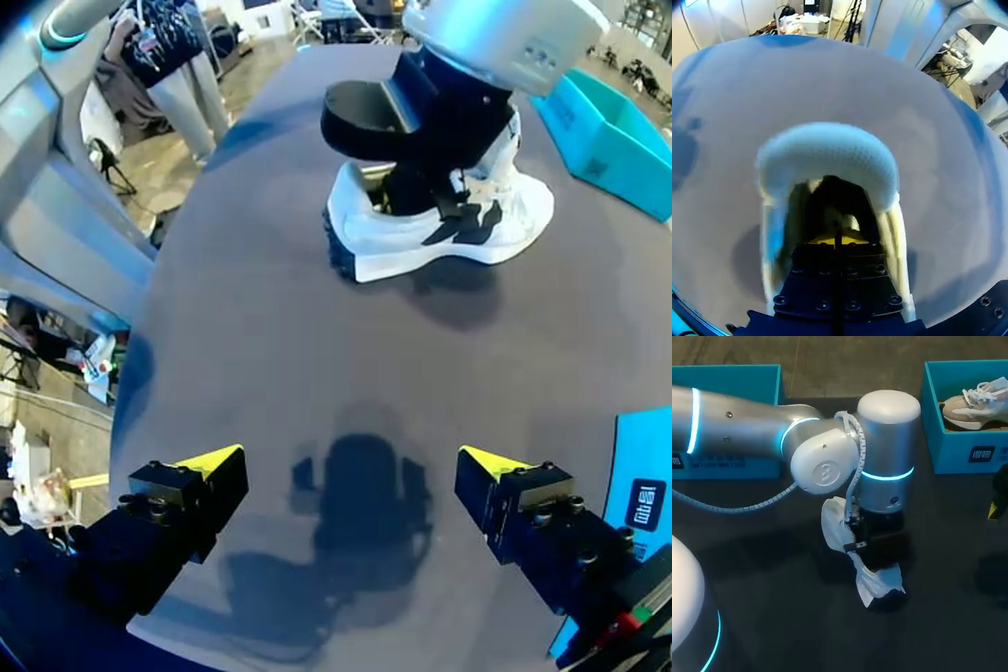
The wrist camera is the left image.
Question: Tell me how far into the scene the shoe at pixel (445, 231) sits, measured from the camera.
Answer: 257 mm

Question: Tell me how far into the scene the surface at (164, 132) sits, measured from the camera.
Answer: 1840 mm

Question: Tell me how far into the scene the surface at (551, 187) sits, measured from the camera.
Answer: 331 mm

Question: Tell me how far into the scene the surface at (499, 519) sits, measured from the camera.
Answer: 70 mm

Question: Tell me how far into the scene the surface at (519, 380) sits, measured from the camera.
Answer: 262 mm

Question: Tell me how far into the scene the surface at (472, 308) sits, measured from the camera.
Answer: 291 mm

